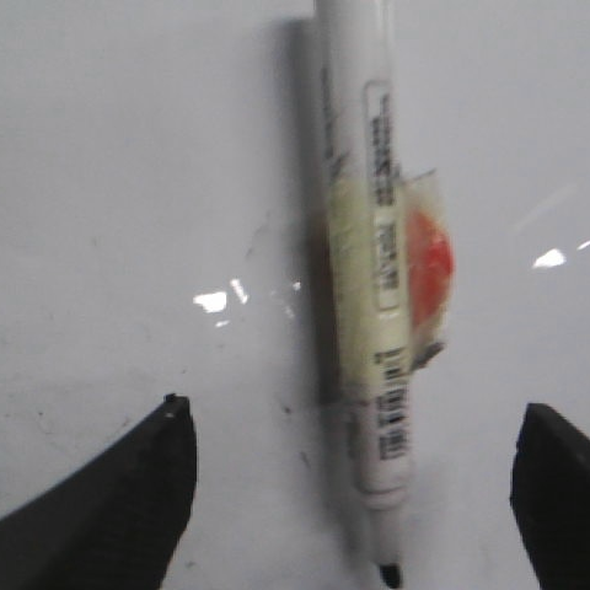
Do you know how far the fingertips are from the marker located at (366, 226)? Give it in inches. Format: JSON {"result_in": 1.7}
